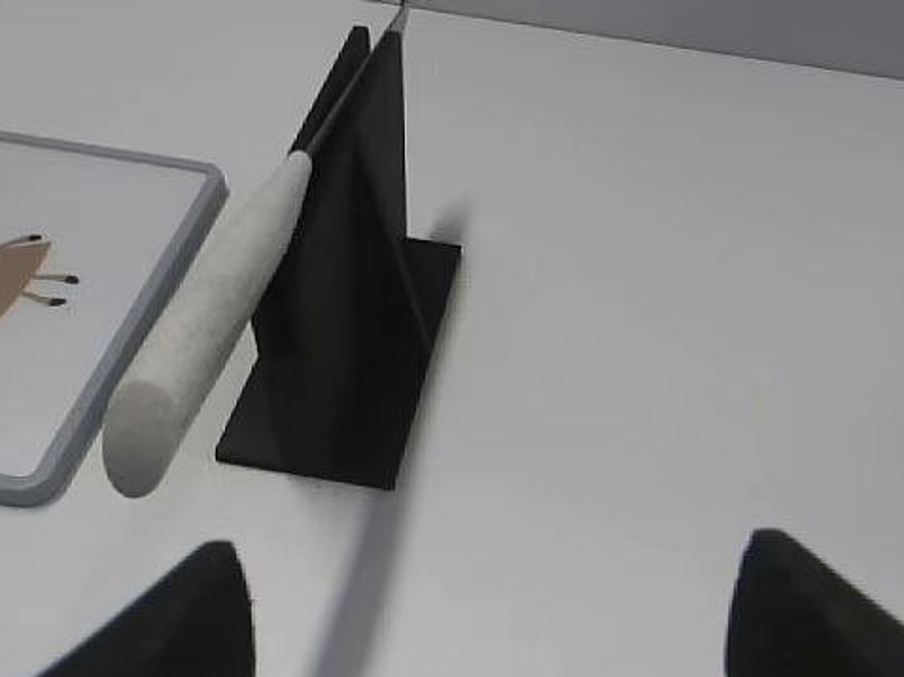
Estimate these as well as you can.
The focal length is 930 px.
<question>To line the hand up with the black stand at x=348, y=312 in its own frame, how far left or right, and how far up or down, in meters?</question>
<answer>0.058 meters left, then 0.048 meters down</answer>
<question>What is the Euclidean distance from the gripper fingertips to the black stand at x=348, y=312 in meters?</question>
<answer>~0.288 meters</answer>
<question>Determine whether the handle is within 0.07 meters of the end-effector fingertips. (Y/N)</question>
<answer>N</answer>
